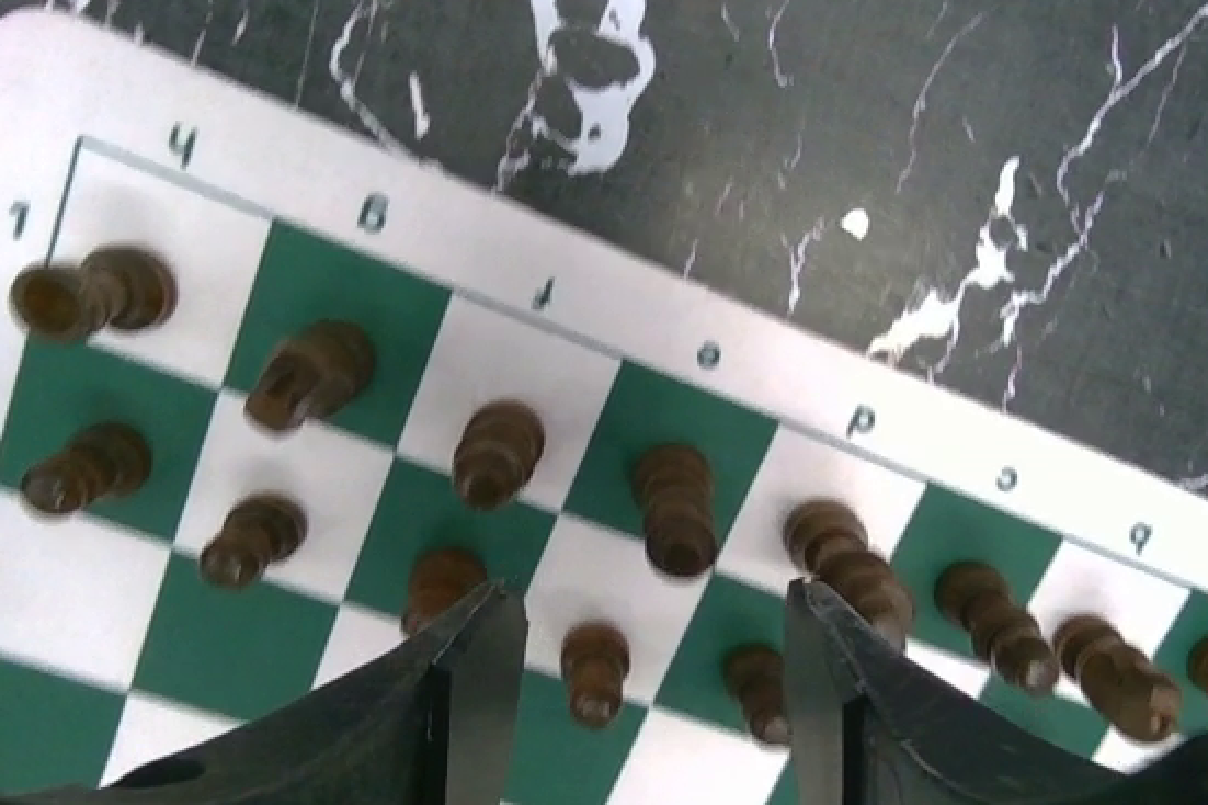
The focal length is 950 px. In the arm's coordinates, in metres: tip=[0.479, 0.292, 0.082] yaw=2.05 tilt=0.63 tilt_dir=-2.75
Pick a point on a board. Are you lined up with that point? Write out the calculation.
Board: at (49, 656)
Spot straight below the gripper: (641, 523)
Gap right in the picture ≈ -0.131 m
Gap up in the picture ≈ -0.032 m
Picture right, in the arm's axes = (cos(yaw), sin(yaw)) = (cos(2.05), sin(2.05)) = (-0.461, 0.887)
Picture up, in the arm's axes = (-sin(yaw), cos(yaw)) = (-0.887, -0.461)
Move = gap right · picture right + gap up · picture up = -0.131 · (-0.461, 0.887) + (-0.032) · (-0.887, -0.461) = (0.089, -0.101) m
Target = tip + move = (0.479, 0.292) + (0.089, -0.101) = (0.568, 0.191) m
Length of the move = √(0.089² + (-0.101)²) = 0.135 m
Lined up (within 0.02 m)? 0.135 ≥ 0.02, so no
